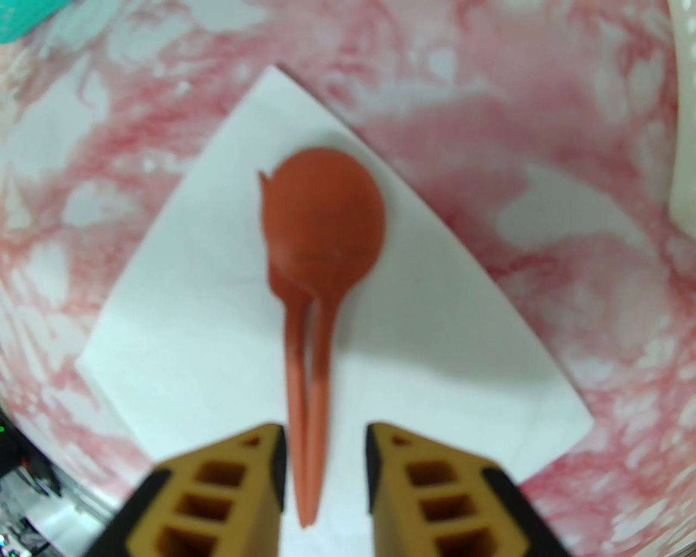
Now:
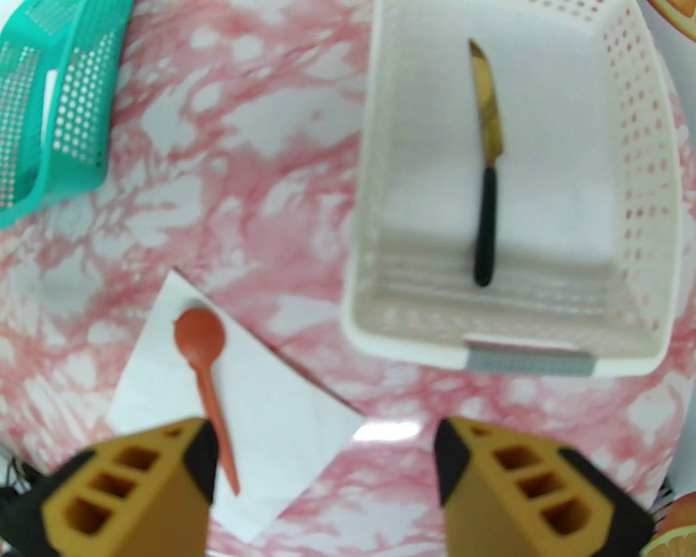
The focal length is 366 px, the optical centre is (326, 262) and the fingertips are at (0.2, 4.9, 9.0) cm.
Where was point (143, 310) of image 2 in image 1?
[180, 156]
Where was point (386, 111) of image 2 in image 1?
out of view
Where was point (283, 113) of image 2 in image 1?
out of view
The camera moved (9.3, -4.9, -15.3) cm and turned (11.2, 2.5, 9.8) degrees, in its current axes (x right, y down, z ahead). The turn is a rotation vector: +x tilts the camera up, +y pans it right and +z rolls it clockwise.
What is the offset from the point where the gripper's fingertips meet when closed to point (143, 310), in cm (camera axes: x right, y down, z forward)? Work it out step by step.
Same point in image 1: (180, 156)
Lens distortion: too large to triangulate
Depth ~ 29.2 cm
Right of the camera ~ -16.4 cm
Down from the camera ~ 4.3 cm
From the fingertips = (right, down, depth) - fingertips = (-16.4, 4.3, 29.2) - (0.2, 4.9, 9.0) = (-16.6, -0.6, 20.2) cm
Between the fingers? no
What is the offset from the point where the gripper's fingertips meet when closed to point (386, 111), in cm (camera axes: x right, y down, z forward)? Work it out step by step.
Same point in image 1: out of view, so can't triangulate
Depth ~ 22.3 cm
Right of the camera ~ 3.9 cm
Down from the camera ~ -9.9 cm
From the fingertips = (right, down, depth) - fingertips = (3.9, -9.9, 22.3) - (0.2, 4.9, 9.0) = (3.7, -14.8, 13.3) cm
Between the fingers? no
